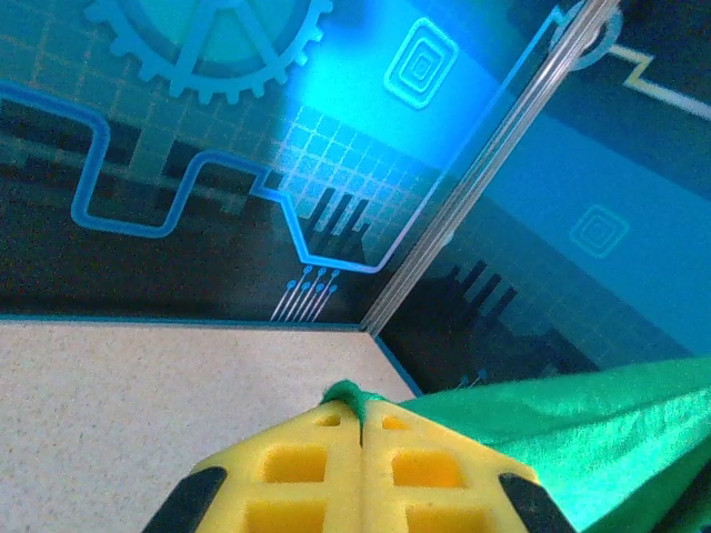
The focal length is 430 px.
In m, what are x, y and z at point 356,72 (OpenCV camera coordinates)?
(0.001, -0.280, 0.625)

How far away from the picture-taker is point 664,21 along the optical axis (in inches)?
27.82

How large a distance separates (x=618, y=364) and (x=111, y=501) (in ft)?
2.42

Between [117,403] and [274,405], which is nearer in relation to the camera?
[117,403]

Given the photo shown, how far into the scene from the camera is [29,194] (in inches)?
19.52

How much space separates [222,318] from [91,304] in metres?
0.22

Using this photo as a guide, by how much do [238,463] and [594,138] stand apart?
0.86m

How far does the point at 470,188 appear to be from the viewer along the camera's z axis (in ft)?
2.95

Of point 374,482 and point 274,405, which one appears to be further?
point 274,405

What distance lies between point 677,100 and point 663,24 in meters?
0.14

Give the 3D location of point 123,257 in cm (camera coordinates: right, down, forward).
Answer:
(-33.0, -1.3, 61.2)

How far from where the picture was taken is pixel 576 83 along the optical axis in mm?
792

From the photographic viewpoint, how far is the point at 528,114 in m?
0.84

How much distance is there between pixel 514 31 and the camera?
28.72 inches

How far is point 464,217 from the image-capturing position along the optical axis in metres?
0.93

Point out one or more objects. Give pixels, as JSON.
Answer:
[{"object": "shirt", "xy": [600, 432]}]

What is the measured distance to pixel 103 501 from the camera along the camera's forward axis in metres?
0.44

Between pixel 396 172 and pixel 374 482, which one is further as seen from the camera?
pixel 396 172
